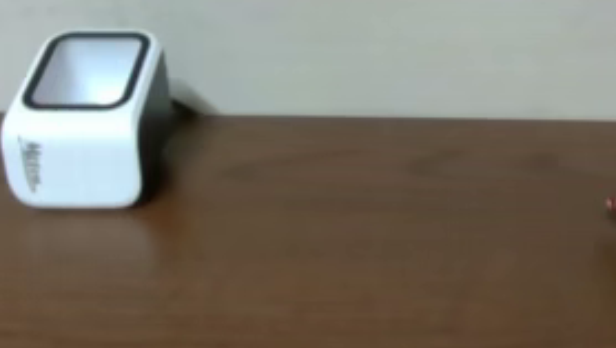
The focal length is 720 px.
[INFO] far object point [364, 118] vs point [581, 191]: Point [364, 118]
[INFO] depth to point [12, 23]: 59.8 cm
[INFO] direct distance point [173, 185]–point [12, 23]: 19.9 cm
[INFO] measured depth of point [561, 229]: 43.7 cm
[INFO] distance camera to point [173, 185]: 51.6 cm
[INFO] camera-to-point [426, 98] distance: 58.4 cm
